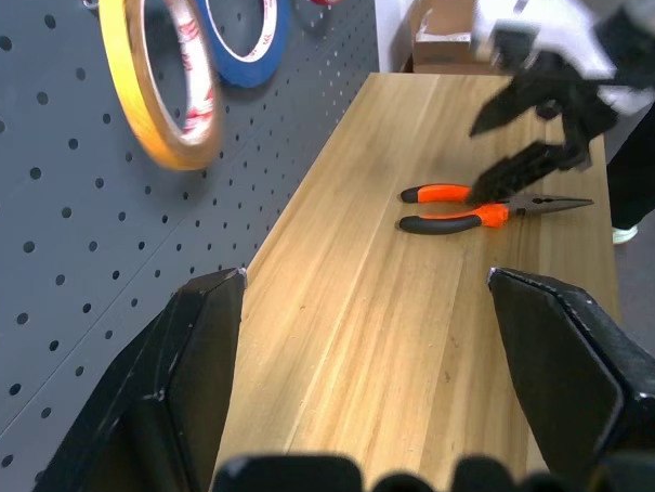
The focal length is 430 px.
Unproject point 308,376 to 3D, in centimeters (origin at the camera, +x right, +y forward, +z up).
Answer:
(-1.4, 30.6, -9.4)

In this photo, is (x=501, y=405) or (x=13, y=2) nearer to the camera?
(x=13, y=2)

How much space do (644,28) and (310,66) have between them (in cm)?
28.7

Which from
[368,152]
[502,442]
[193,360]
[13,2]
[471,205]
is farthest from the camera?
[368,152]

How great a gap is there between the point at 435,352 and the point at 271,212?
0.653 ft

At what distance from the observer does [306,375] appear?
30.7cm

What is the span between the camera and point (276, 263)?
383 mm

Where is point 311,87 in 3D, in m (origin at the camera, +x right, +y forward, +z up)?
(-0.017, 0.449, 0.167)

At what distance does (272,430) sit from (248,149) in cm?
21.8

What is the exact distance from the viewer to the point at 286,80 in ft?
1.302

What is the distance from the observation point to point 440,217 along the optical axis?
38.3 centimetres

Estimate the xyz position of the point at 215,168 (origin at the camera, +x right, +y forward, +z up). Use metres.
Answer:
(-0.083, 0.318, 0.058)

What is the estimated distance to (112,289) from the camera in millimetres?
246

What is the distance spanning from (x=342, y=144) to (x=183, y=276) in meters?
0.270

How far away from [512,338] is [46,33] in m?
0.225

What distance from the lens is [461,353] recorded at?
30.1 cm

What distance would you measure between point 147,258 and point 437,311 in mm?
211

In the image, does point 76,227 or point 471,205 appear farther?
point 471,205

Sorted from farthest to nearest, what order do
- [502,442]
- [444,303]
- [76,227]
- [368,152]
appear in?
[368,152], [444,303], [502,442], [76,227]

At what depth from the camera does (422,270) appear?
1.176ft

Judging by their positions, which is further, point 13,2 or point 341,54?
point 341,54

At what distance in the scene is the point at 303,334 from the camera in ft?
1.084

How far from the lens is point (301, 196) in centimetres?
44.4
